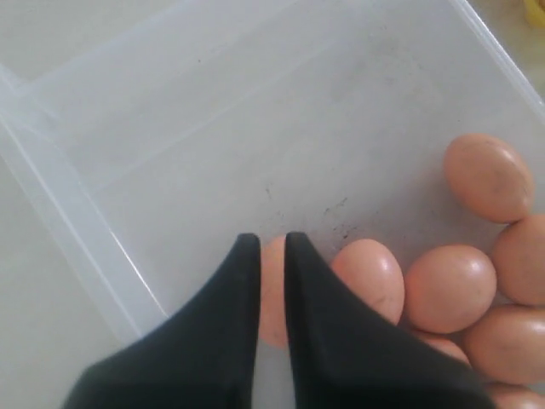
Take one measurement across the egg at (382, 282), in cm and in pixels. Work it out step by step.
Actual size: about 4.1 cm
Edges: (346, 246), (403, 304)
Size in pixels = sqrt((403 - 346)^2 + (304 - 246)^2) = 81 px
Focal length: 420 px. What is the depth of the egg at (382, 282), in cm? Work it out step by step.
Distance = focal length * actual size / size in pixels = 420 * 4.1 / 81 = 21.3 cm
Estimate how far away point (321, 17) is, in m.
0.294
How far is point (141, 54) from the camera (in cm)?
28.4
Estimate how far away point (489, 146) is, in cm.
23.2
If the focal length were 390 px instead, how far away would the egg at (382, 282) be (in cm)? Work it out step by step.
Distance = focal length * actual size / size in pixels = 390 * 4.1 / 81 = 19.7 cm
